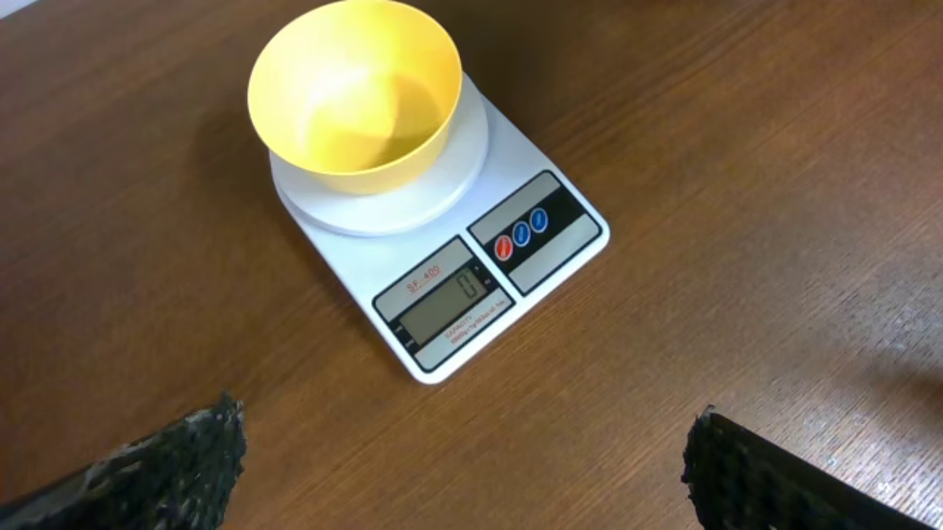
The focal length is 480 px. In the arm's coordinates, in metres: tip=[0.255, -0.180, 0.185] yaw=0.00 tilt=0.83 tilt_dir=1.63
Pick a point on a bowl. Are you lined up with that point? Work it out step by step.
Bowl: at (355, 94)
Where the gripper would land if it went straight down: (491, 448)
Gap right in the picture ~ -0.086 m
Gap up in the picture ~ 0.214 m
Picture right, in the arm's axes = (cos(yaw), sin(yaw)) = (cos(0.00), sin(0.00)) = (1.000, 0.000)
Picture up, in the arm's axes = (-sin(yaw), cos(yaw)) = (0.000, 1.000)
Move = gap right * picture right + gap up * picture up = -0.086 * (1.000, 0.000) + 0.214 * (0.000, 1.000) = (-0.086, 0.214) m
Target = tip + move = (0.255, -0.180) + (-0.086, 0.214) = (0.169, 0.034) m
Length of the move = sqrt((-0.086)**2 + 0.214**2) = 0.231 m
Lined up (within 0.02 m)? 0.231 >= 0.02, so no
